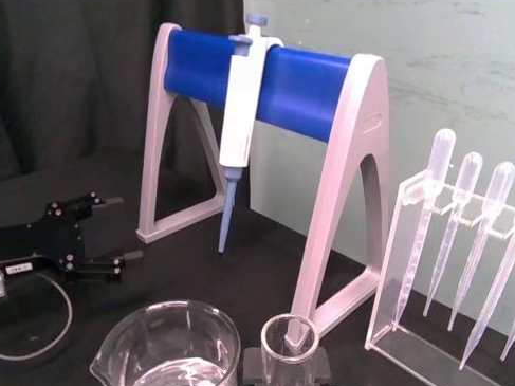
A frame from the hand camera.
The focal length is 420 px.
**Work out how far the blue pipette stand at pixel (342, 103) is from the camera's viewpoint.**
Approx. 33.2 centimetres.

